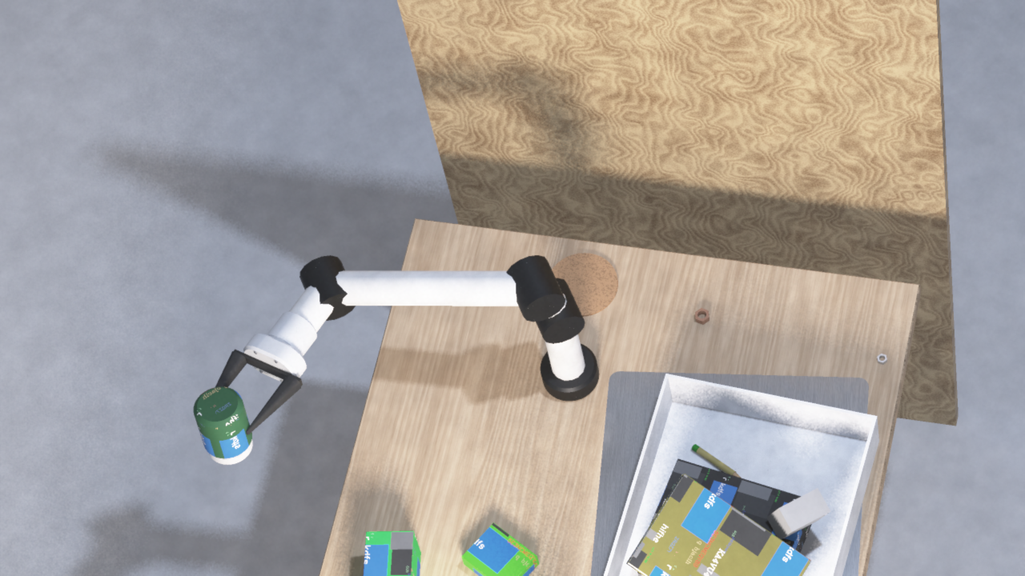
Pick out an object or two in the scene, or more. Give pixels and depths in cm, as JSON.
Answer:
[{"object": "block", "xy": [798, 514], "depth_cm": 494.5}, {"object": "nut", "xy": [700, 313], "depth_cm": 523.5}]

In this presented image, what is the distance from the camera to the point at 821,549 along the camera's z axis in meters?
5.033

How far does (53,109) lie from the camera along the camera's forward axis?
253.62 inches

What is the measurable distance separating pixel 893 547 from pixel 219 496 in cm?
110.0

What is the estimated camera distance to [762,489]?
502.4cm

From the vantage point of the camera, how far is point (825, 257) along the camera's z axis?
5.530 metres

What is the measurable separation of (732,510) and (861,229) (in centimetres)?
67.1

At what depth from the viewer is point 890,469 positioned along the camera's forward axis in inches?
232.13

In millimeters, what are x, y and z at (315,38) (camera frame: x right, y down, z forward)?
(-345, -435, 6445)

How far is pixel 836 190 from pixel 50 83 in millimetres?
1712

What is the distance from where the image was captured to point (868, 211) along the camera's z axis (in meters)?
5.383

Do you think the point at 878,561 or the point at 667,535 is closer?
the point at 667,535

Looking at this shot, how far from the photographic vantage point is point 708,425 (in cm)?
514.8

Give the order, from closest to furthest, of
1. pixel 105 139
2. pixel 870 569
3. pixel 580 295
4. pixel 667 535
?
1. pixel 667 535
2. pixel 580 295
3. pixel 870 569
4. pixel 105 139

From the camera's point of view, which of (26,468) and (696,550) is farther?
(26,468)

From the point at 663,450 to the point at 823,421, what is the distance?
22.8 cm

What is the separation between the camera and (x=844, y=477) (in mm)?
5082

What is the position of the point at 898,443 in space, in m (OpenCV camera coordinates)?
(0.619, 0.250, 5.917)
